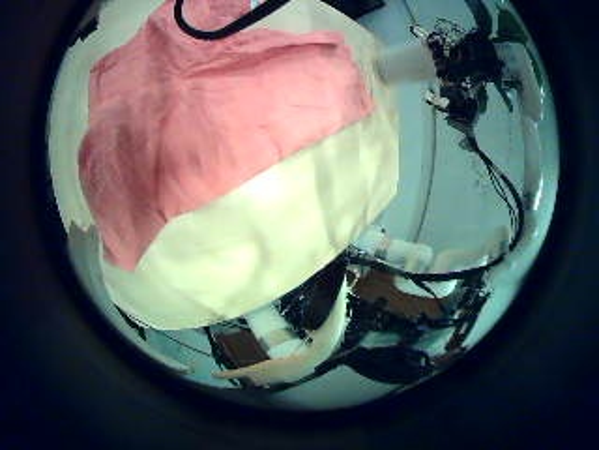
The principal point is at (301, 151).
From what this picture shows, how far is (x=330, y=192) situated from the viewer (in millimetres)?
328

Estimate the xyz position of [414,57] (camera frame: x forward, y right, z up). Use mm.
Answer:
(332, 381, 320)

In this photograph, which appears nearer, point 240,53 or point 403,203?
point 240,53

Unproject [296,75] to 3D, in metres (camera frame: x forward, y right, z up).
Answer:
(0.240, -0.009, 0.139)

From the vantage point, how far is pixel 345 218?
0.380m

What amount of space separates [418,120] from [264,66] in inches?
43.62

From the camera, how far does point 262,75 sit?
0.634 feet

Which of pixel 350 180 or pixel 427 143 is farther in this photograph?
pixel 427 143

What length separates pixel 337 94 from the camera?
31.3 cm

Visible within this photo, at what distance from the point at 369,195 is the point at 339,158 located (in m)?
0.236

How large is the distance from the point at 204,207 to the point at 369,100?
1.613 feet

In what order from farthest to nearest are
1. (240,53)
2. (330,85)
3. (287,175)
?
(330,85), (287,175), (240,53)

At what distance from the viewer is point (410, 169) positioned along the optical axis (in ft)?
3.113

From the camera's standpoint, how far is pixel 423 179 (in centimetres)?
87.2

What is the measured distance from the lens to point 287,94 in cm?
22.3

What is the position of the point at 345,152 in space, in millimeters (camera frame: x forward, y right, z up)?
(349, 110, -2)

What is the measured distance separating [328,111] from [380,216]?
1.407m

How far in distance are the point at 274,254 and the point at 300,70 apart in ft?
1.197

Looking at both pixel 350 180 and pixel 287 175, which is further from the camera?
pixel 350 180

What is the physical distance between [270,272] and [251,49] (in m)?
0.413

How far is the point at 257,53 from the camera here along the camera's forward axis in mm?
173

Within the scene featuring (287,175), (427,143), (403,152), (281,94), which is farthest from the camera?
(403,152)

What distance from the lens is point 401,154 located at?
98.6cm
